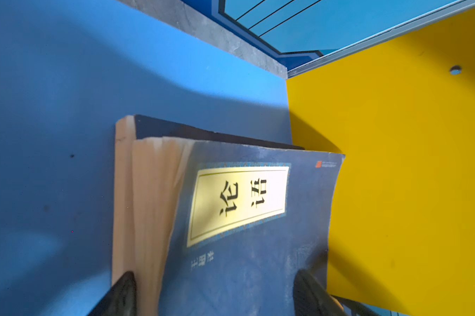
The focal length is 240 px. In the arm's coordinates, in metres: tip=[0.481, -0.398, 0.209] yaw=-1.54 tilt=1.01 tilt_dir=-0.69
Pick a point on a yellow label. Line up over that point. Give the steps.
Yellow label: pixel (238, 196)
Spot straight below the gripper: (199, 281)
Offset right in the image: about 0.020 m
Offset up in the image: about 0.033 m
Image right, in the arm's axes = (cos(yaw), sin(yaw)) = (cos(-1.54), sin(-1.54)) = (0.031, -1.000)
Image up, in the arm's axes = (-sin(yaw), cos(yaw)) = (1.000, 0.031)
Move = offset right * image right + offset up * image up = 0.020 * (0.031, -1.000) + 0.033 * (1.000, 0.031) = (0.034, -0.019) m
Goal = tip + move = (0.481, -0.398) + (0.034, -0.019) = (0.515, -0.417) m
Distance to move = sqrt(0.034^2 + (-0.019)^2) = 0.039 m
Lined up before moving (within 0.02 m)? 0.039 >= 0.02, so no
